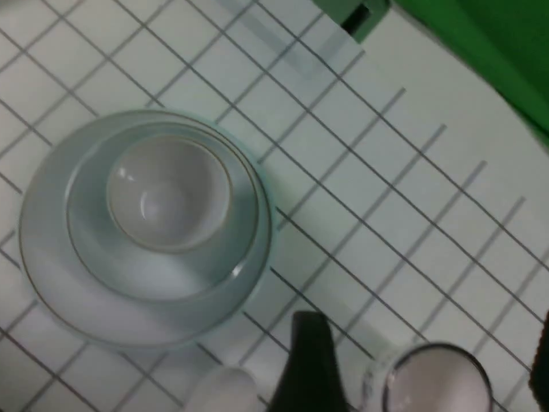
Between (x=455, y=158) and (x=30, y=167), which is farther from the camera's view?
(x=455, y=158)

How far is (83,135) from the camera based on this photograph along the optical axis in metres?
0.365

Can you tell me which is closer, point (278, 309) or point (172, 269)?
point (172, 269)

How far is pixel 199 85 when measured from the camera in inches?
16.12

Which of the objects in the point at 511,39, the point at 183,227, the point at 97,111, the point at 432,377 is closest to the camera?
the point at 183,227

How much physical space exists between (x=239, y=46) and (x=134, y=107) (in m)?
0.099

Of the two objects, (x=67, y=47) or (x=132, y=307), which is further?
(x=67, y=47)

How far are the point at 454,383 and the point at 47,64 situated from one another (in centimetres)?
37.0

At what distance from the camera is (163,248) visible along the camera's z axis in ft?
0.977

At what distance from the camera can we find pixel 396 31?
0.457 m

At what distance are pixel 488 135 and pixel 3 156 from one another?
393 millimetres

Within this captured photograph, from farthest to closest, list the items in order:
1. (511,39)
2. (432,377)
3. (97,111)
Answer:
(511,39) > (97,111) > (432,377)

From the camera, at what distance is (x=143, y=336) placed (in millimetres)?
356

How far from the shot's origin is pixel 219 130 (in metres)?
0.387

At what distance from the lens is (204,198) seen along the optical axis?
324mm

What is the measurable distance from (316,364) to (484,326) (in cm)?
38.8

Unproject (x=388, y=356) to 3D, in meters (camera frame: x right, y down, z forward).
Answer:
(0.076, 0.101, 0.352)

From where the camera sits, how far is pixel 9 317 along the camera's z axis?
1.153 ft

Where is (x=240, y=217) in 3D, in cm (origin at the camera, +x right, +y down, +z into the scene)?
(-2.3, 0.8, 35.4)

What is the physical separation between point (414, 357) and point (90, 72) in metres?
0.309

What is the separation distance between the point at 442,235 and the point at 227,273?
196 millimetres

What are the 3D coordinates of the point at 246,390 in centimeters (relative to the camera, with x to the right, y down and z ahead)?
(-2.0, 12.9, 36.0)

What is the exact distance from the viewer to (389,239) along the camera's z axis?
16.81 inches
